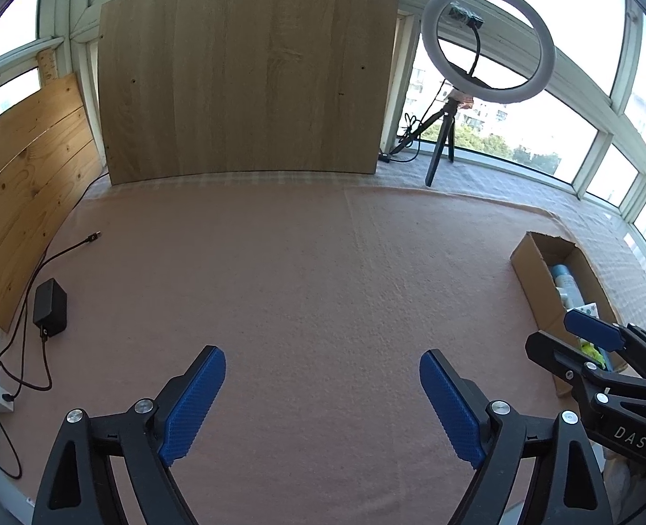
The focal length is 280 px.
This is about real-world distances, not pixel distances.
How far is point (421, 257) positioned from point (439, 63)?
38.3 centimetres

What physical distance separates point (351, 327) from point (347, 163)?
1.087 feet

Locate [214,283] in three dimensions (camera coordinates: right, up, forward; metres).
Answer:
(-0.129, -0.024, 0.309)

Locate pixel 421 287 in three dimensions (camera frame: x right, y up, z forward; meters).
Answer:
(0.126, -0.032, 0.335)

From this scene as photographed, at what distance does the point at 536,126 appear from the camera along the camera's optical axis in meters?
0.587

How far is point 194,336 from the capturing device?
26.0 cm

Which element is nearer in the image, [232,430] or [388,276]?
[232,430]

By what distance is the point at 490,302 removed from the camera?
12.95 inches

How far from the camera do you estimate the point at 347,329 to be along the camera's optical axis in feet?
0.940

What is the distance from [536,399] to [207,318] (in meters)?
0.410

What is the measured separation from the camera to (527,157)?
0.677 meters

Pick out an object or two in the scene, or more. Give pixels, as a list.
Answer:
- black power adapter (51, 307)

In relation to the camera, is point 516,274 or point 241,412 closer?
point 241,412

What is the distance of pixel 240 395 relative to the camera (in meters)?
0.226

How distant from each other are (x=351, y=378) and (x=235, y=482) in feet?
0.494

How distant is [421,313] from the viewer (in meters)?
0.308

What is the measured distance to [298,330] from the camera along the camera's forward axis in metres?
0.280

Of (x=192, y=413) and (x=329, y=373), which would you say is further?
(x=329, y=373)
